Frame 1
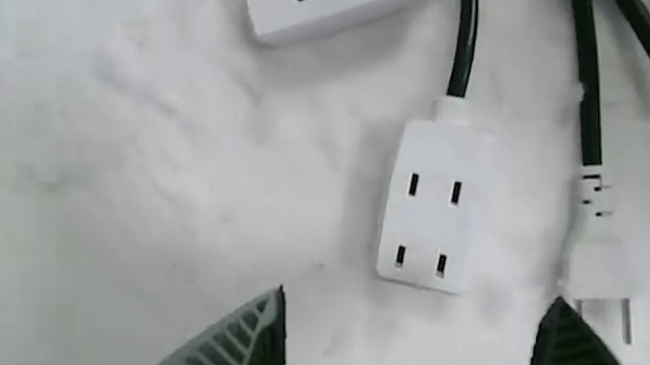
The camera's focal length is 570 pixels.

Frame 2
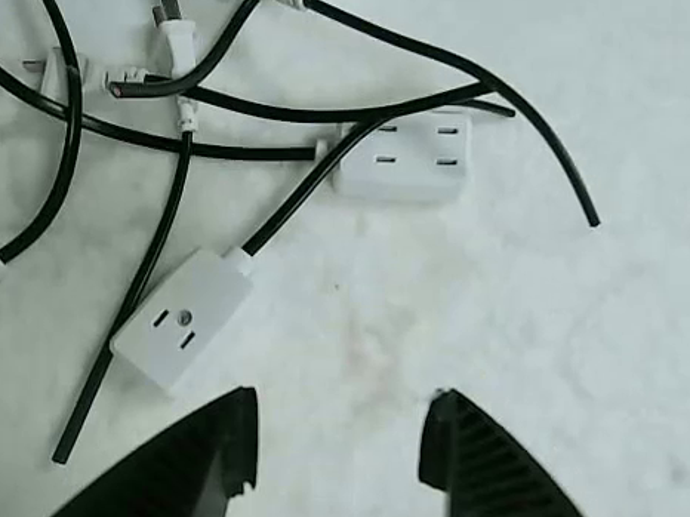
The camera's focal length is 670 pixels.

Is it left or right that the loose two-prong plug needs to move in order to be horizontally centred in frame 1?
Left
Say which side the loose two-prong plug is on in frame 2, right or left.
Left
